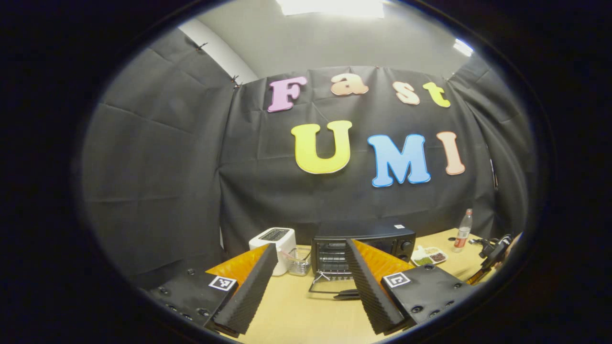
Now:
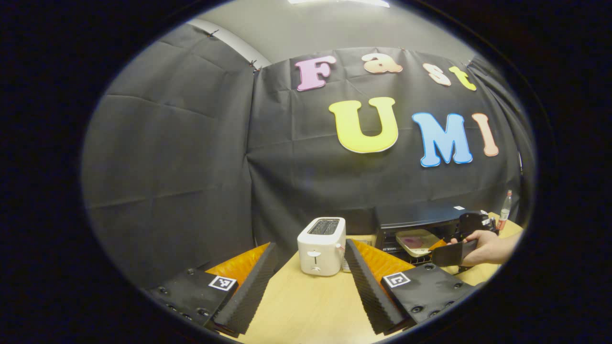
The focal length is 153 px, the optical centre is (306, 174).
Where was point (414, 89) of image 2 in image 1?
[376, 111]
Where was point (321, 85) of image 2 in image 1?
[288, 107]
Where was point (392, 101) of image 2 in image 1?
[349, 124]
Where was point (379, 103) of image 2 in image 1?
[337, 127]
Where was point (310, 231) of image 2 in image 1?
[261, 238]
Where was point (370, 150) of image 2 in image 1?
[323, 171]
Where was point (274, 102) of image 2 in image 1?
[246, 121]
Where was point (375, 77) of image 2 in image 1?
[339, 100]
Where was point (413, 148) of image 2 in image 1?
[366, 169]
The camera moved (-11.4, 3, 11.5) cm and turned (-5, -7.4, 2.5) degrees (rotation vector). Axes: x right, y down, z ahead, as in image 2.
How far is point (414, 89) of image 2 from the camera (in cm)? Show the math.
In image 1: (376, 111)
Lens distortion: too large to triangulate
Depth ≈ 59.2 cm
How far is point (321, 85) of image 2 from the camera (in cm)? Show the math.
In image 1: (288, 107)
Lens distortion: too large to triangulate
Depth ≈ 82.0 cm
